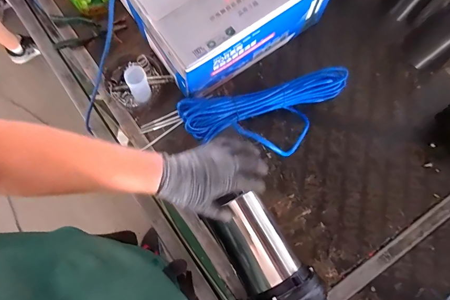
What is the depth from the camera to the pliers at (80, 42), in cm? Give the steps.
Edge pixels: (56, 26), (125, 19)
Real size across the line of sight ≈ 18.1 cm
Size in the image = √((125 - 56)² + (26 - 19)²) = 69 px
Focal length ≈ 300 px
Distance from the camera = focal length × real size / size in the image = 300 × 18.1 / 69 = 78.7 cm
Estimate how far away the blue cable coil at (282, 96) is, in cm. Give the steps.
Edge pixels: (178, 114), (348, 77)
Real size across the line of sight ≈ 39.0 cm
Size in the image = √((348 - 178)² + (114 - 77)²) = 174 px
Distance from the camera = focal length × real size / size in the image = 300 × 39.0 / 174 = 67.2 cm
